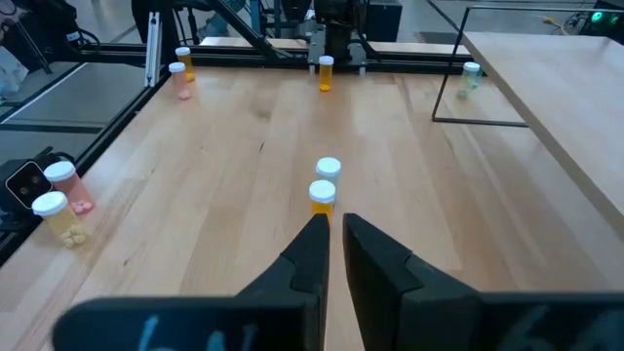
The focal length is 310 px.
1. What's the lateral misalignment of the white cap at (51, 203) relative to the jaws? I need it in inches.
10 in to the left
